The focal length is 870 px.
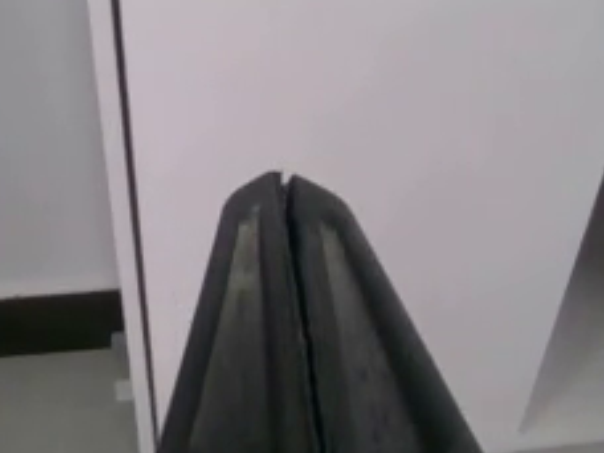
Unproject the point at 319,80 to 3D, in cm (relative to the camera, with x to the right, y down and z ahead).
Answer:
(0.7, -6.8, 40.8)

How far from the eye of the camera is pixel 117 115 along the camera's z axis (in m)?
0.39

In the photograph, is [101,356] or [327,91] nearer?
[327,91]

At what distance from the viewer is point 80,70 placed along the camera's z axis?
2.242ft

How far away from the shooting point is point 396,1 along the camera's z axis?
0.39m

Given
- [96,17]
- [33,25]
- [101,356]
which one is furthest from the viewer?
[101,356]

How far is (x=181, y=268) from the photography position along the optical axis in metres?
0.45

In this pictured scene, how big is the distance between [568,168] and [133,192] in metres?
0.23

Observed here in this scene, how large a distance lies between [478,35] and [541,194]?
0.11 metres

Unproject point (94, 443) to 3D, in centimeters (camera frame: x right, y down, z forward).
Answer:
(-19.2, 19.9, 77.5)

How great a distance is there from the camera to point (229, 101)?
404mm

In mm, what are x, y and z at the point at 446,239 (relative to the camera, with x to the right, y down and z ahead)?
(78, 8, 488)

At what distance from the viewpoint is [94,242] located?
79.6 centimetres

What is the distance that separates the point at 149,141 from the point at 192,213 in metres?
0.05

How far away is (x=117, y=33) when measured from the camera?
371 millimetres

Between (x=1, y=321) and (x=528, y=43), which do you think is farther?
(x=1, y=321)

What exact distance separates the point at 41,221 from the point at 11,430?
19.7 centimetres

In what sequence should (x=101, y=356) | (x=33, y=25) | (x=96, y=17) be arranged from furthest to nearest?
1. (x=101, y=356)
2. (x=33, y=25)
3. (x=96, y=17)

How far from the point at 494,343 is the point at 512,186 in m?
0.12

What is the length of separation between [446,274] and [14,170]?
40.7 centimetres

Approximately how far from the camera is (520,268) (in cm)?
51.3

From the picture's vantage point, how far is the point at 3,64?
2.194 feet

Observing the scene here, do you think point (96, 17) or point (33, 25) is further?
point (33, 25)
